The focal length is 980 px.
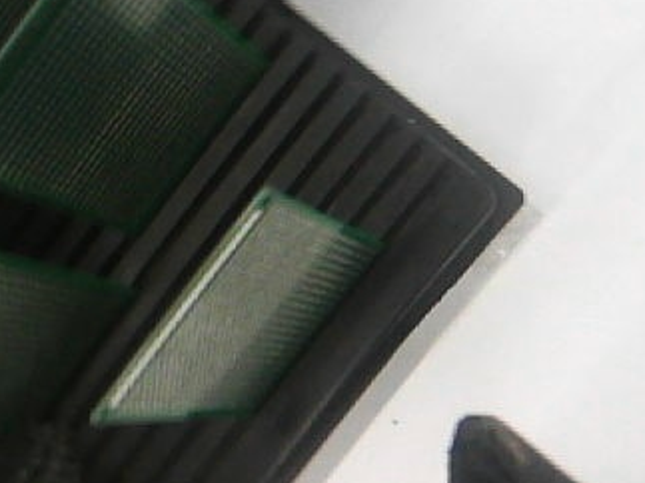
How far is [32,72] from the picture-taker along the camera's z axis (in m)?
0.210

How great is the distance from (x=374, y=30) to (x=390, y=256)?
0.077 m

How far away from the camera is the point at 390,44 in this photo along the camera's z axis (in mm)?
299

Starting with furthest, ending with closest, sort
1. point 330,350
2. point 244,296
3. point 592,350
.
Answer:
point 592,350, point 330,350, point 244,296

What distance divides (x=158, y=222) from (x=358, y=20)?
8.8 cm

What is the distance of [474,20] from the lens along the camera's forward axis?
0.297m

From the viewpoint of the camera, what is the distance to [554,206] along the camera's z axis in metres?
0.292

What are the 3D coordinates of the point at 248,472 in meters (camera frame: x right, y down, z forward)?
(-0.020, 0.063, 0.267)

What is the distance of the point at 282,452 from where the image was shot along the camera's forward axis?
266mm

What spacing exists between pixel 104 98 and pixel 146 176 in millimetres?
34

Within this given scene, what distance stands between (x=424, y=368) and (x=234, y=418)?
61mm

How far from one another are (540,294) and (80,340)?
0.133 metres

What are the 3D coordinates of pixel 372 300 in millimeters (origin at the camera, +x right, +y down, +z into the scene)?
(13, 16, 263)

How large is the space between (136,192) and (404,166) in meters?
0.072

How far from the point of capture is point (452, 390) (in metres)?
0.291

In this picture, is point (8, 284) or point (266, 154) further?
point (266, 154)

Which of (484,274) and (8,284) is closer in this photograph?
(8,284)

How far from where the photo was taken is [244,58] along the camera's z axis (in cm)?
26.0

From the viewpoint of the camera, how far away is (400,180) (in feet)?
0.863

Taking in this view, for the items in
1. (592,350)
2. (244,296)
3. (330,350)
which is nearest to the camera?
(244,296)

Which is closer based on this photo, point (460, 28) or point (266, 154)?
point (266, 154)

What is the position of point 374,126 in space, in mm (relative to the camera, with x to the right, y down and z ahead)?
(14, -31, 263)

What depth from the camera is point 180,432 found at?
27.1 centimetres
